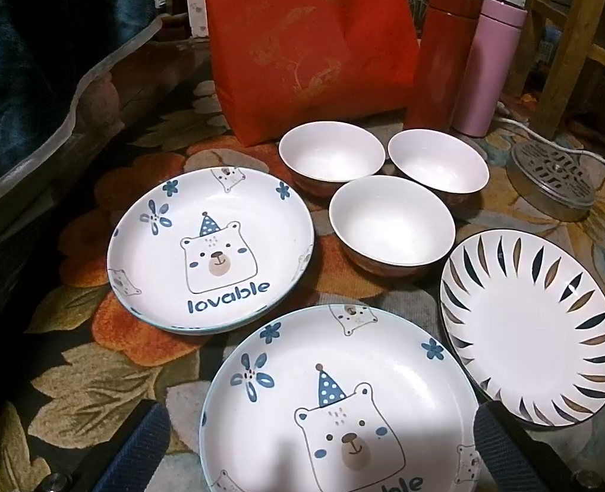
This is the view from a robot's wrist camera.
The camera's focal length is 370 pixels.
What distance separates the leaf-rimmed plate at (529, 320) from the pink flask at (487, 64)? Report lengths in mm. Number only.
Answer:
349
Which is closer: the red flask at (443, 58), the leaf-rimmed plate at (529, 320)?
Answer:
leaf-rimmed plate
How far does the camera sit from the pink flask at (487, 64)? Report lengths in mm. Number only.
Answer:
417
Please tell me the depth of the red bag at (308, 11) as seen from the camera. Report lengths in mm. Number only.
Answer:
344
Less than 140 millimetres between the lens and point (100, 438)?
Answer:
no
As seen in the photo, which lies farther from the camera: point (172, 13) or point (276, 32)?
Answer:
point (172, 13)
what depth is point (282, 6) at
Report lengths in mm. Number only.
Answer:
333
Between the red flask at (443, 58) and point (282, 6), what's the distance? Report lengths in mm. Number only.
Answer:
198
